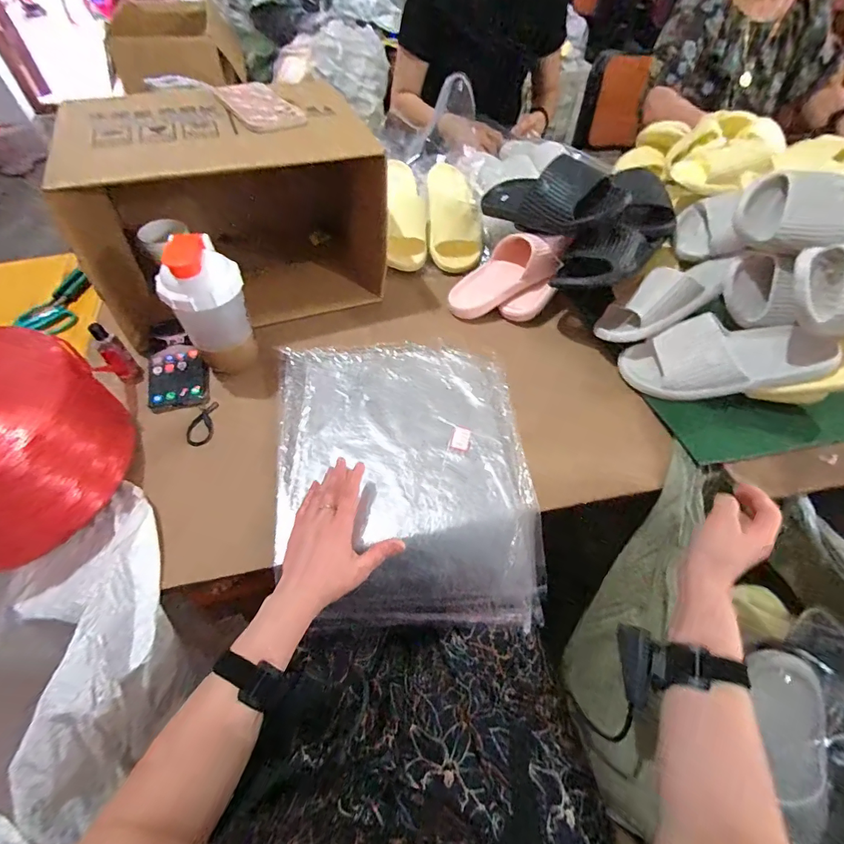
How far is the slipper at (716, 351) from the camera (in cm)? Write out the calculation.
Opposite edges: (621, 375), (838, 341)
Actual span across the line of sight ≈ 32.4 cm
Apparent span = sqrt((838 - 621)^2 + (375 - 341)^2) = 220 px
Focal length ≈ 420 px
Distance = focal length * actual span / apparent span = 420 * 32.4 / 220 = 61.9 cm
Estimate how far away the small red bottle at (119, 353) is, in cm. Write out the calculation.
Opposite edges: (91, 324), (136, 384)
Actual span across the line of sight ≈ 10.9 cm
Apparent span = sqrt((136 - 91)^2 + (384 - 324)^2) = 75 px
Distance = focal length * actual span / apparent span = 420 * 10.9 / 75 = 61.0 cm
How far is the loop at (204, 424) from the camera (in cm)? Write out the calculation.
Opposite edges: (210, 402), (202, 446)
Actual span across the line of sight ≈ 6.2 cm
Apparent span = sqrt((210 - 202)^2 + (446 - 402)^2) = 45 px
Distance = focal length * actual span / apparent span = 420 * 6.2 / 45 = 57.9 cm
